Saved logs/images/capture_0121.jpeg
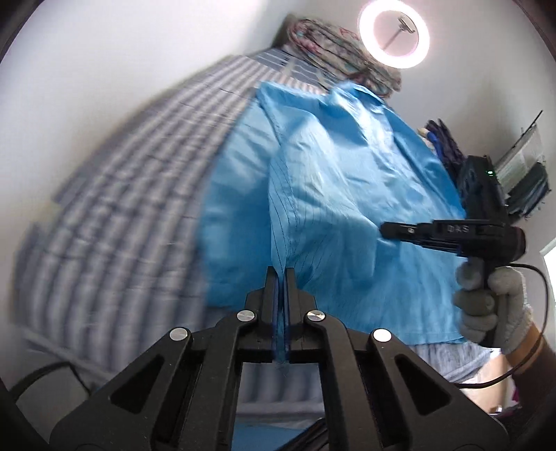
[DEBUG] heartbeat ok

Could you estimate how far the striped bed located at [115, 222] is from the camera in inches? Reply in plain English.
It's 5.7 inches away.
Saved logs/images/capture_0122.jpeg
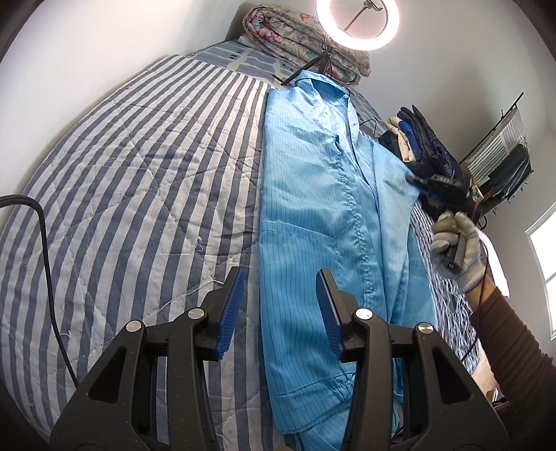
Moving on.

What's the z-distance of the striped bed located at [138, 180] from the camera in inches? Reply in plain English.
7.4 inches from the camera.
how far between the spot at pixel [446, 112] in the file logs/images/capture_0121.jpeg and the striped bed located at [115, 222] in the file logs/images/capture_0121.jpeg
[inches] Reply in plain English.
That's roughly 92.1 inches.
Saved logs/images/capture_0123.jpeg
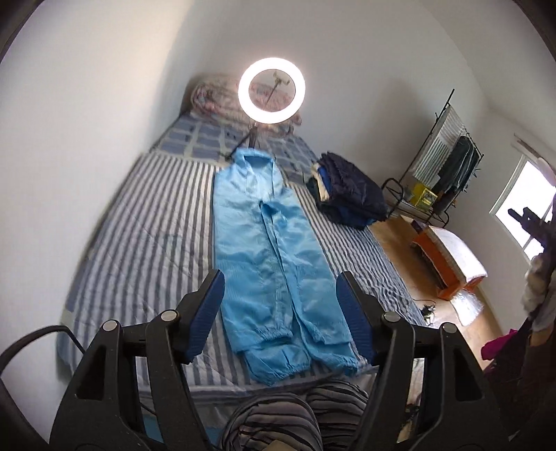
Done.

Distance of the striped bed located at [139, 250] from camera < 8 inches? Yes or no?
No
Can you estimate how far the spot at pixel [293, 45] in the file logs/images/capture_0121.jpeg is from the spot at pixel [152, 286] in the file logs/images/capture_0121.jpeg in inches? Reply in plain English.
Just about 53.1 inches.
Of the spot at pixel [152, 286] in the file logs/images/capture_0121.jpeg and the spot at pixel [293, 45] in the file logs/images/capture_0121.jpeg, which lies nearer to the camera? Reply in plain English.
The nearer one is the spot at pixel [152, 286] in the file logs/images/capture_0121.jpeg.
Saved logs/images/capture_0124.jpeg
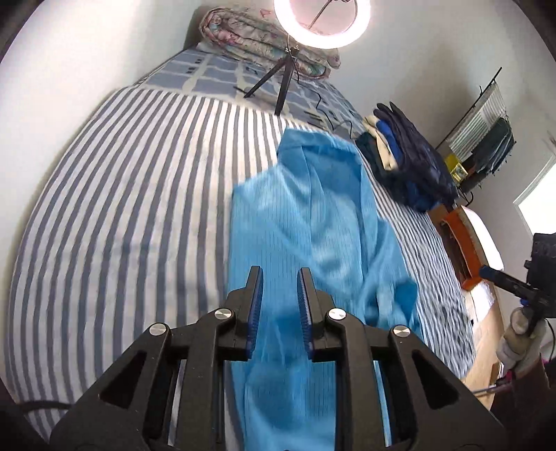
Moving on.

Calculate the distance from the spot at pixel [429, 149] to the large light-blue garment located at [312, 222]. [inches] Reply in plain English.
The distance is about 21.7 inches.
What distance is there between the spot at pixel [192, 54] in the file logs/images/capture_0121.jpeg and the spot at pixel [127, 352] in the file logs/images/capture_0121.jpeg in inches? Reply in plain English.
Around 17.8 inches.
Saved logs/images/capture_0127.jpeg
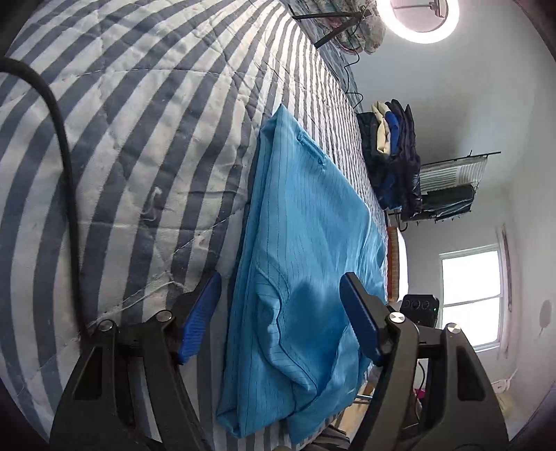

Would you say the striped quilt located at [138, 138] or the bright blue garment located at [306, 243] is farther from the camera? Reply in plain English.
That's the bright blue garment.
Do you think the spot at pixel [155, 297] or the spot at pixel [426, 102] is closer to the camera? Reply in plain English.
The spot at pixel [155, 297], I think.
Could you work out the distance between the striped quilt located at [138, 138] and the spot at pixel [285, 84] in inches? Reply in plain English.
Looks like 8.5 inches.
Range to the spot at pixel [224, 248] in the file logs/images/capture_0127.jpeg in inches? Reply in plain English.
Approximately 5.5 inches.
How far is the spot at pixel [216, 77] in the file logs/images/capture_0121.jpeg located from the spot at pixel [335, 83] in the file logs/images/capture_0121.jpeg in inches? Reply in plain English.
The distance is about 30.6 inches.
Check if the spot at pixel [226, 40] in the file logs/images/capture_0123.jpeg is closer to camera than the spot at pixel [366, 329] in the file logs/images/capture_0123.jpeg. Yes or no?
No
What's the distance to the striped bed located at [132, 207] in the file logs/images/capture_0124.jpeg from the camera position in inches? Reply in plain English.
The striped bed located at [132, 207] in the file logs/images/capture_0124.jpeg sits about 9.1 inches away.
